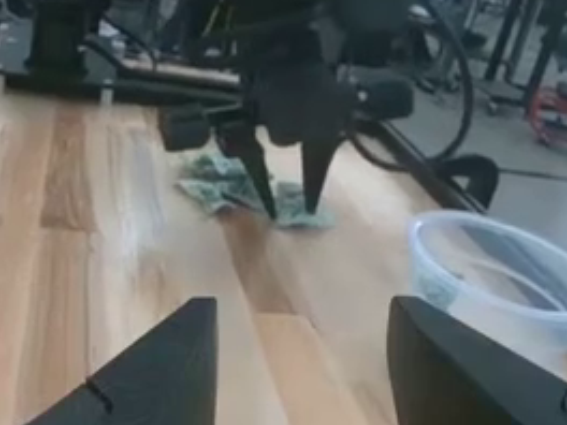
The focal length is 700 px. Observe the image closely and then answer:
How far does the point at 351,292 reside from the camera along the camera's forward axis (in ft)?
1.558

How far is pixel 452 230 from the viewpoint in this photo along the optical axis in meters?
0.409

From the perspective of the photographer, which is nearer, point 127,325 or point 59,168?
point 127,325

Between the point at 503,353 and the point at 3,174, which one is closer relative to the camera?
the point at 503,353

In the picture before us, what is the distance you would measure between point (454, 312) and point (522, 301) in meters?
0.089

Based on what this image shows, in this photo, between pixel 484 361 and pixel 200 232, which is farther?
pixel 200 232

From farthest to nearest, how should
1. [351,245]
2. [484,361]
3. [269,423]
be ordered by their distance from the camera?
[351,245] → [269,423] → [484,361]

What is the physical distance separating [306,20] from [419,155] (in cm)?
32.5

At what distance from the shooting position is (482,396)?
74mm

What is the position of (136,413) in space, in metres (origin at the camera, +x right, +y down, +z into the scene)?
(-0.015, 0.020, 0.068)

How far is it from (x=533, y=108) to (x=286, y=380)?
14.095 ft

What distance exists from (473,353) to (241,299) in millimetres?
358

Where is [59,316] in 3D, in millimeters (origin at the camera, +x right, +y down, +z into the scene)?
(-124, 57, 377)

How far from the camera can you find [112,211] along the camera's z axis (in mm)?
499

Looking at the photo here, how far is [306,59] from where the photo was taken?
44.6 cm

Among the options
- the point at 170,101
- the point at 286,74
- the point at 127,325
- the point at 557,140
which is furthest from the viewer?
the point at 557,140

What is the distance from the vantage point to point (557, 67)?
15.448ft

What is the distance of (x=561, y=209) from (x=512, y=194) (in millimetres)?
226

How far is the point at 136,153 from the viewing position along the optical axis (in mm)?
601

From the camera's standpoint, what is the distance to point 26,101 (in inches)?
25.61

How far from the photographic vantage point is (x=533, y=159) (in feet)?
12.705

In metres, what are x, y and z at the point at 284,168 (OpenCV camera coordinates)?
(0.000, -0.041, 0.650)

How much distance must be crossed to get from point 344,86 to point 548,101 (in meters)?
4.239
